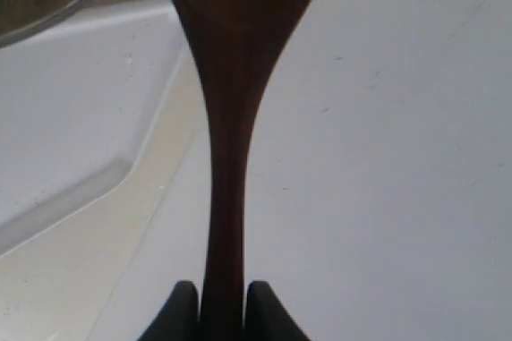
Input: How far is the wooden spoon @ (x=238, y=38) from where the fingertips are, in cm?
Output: 7
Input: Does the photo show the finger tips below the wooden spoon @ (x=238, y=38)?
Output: yes
